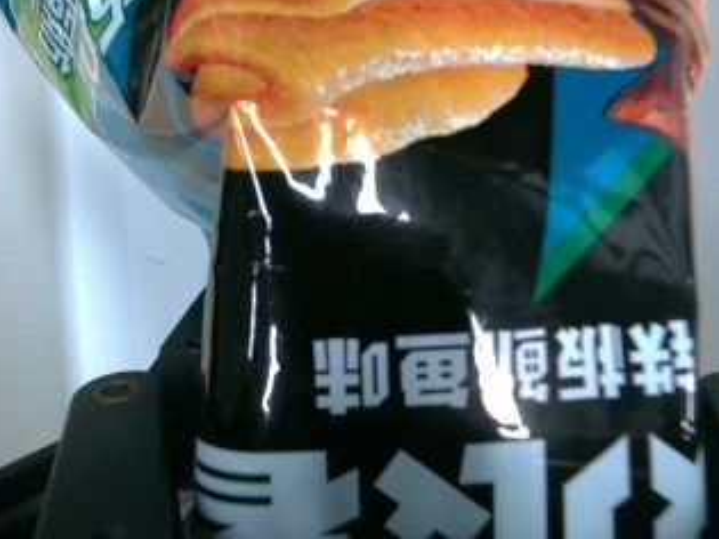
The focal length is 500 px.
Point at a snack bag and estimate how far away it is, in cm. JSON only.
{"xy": [448, 384], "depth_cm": 6.0}
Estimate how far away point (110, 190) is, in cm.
16.1
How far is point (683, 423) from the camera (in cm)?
6.1
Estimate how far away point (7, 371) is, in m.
0.137
